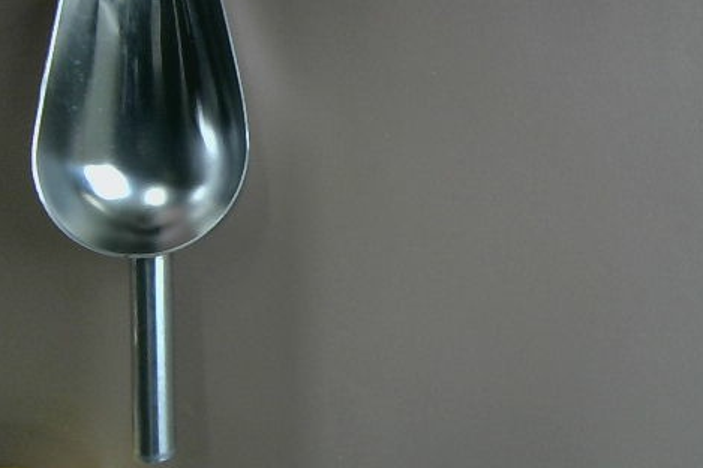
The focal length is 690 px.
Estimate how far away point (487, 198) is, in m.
0.364
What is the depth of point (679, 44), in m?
0.357
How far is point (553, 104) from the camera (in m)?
0.358
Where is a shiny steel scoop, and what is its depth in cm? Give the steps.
Position in the image: (140, 149)
Opposite edges: (34, 183), (224, 214)
Span in pixels = sqrt((224 - 34)**2 + (214 - 183)**2) = 193 px
Real span ~ 8.5 cm
Distance from the camera = focal length * real span / span in pixels = 690 * 8.5 / 193 = 30.4 cm
